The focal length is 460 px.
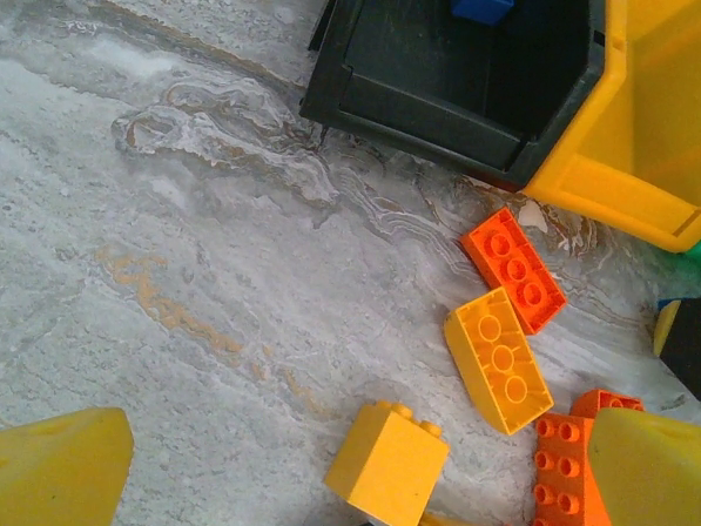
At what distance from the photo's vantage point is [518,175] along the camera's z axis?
230 mm

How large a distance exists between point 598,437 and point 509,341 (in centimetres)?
14.3

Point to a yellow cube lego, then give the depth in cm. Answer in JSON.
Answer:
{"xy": [385, 466], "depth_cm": 18.1}

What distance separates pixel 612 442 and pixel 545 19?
0.23m

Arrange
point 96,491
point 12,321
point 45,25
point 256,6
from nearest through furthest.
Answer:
point 96,491
point 12,321
point 45,25
point 256,6

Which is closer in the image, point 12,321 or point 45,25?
point 12,321

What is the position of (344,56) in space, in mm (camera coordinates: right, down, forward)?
(-2, -85, 189)

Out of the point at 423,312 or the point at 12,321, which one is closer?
the point at 12,321

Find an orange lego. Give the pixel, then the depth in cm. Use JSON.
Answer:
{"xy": [512, 267], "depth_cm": 25.2}

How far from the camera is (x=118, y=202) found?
195mm

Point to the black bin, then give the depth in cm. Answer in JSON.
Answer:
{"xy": [442, 108], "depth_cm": 21.1}

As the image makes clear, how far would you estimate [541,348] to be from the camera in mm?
257

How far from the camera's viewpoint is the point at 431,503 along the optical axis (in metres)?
0.22

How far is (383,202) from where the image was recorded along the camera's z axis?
0.24m

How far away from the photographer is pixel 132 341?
187 millimetres

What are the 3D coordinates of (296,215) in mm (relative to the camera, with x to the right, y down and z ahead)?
(-26, -23, 222)

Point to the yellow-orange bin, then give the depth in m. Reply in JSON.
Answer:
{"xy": [665, 96], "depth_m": 0.302}

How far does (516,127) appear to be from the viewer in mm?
241

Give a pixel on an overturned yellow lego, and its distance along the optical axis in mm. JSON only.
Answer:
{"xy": [497, 357], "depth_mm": 227}

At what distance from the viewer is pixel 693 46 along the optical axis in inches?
11.52

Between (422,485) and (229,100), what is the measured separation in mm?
193

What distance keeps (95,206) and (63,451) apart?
0.467ft
